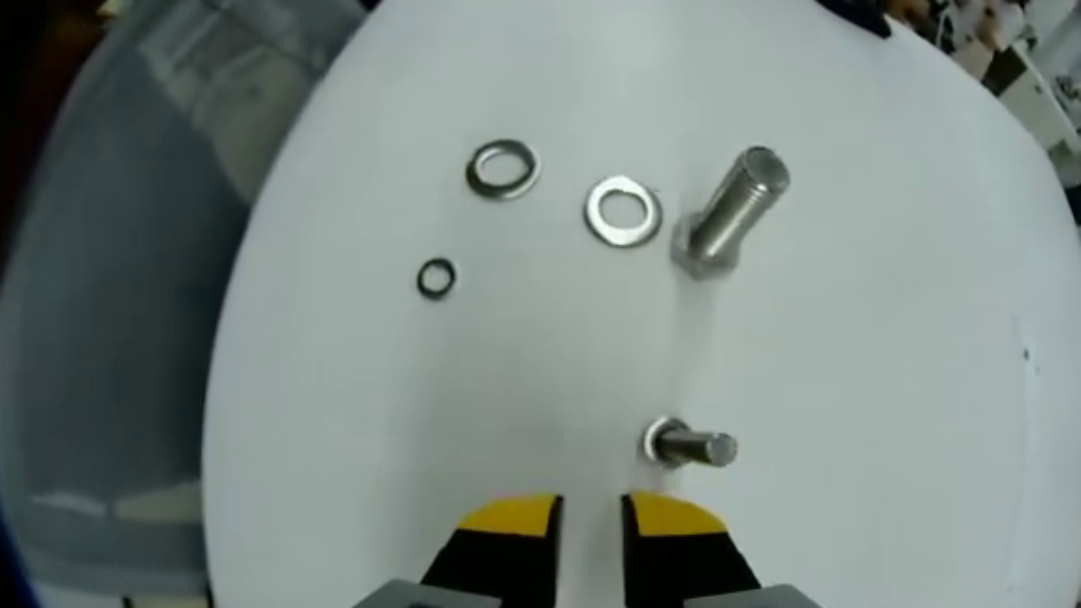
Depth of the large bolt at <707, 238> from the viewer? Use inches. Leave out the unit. 6.0
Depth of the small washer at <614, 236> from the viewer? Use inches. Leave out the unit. 6.8
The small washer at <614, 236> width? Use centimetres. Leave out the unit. 3.6
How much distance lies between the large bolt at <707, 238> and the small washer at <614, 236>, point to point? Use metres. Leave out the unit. 0.041
